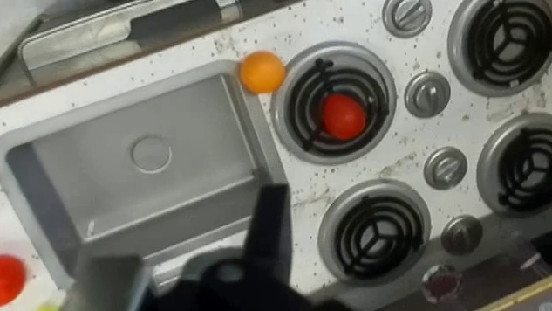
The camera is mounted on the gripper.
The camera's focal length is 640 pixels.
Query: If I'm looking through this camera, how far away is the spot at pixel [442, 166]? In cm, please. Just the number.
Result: 70.3
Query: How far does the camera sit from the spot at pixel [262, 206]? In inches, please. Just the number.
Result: 5.6
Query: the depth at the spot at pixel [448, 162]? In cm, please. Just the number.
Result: 70.3
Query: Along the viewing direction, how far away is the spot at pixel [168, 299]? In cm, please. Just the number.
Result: 11.8
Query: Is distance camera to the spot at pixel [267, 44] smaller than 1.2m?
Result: yes
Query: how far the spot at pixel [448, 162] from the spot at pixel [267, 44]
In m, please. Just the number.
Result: 0.245
